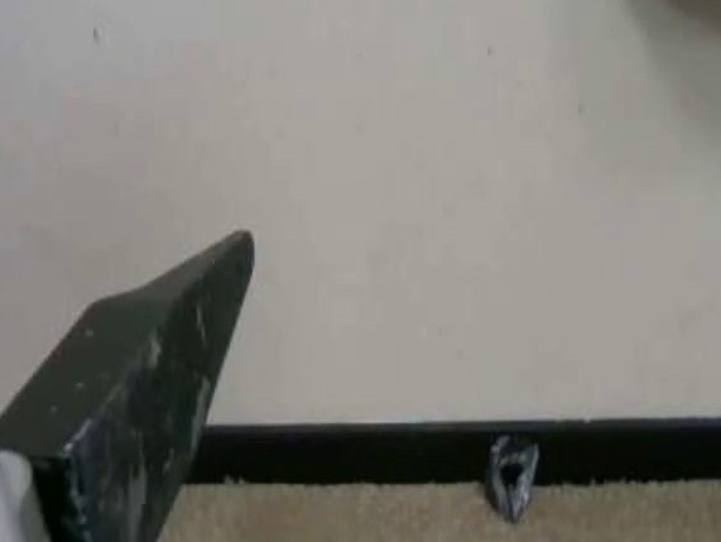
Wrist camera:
* **depth reading for point 301,339:** 24.2 inches.
* **depth reading for point 558,249:** 21.3 inches.
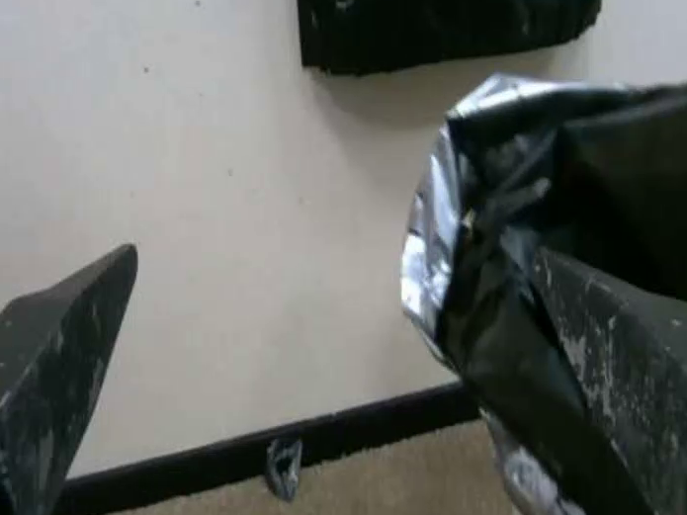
* **depth reading for point 353,55:** 18.3 inches.
* **depth reading for point 268,30:** 19.0 inches.
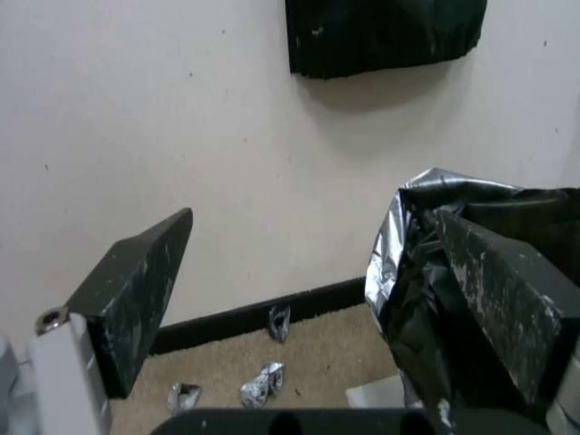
* **depth reading for point 496,99:** 21.7 inches.
* **depth reading for point 61,32:** 16.5 inches.
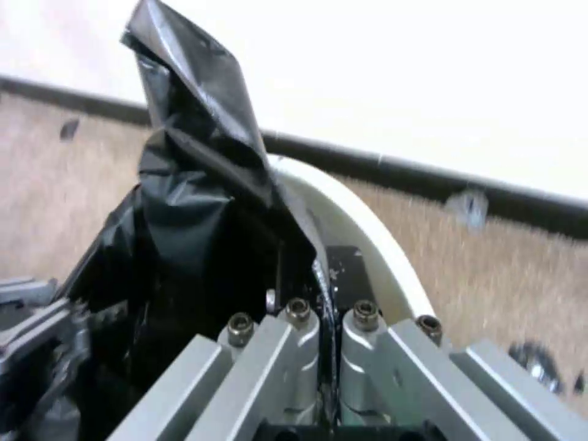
* **depth reading for point 376,202:** 21.3 inches.
* **depth reading for point 578,326:** 15.3 inches.
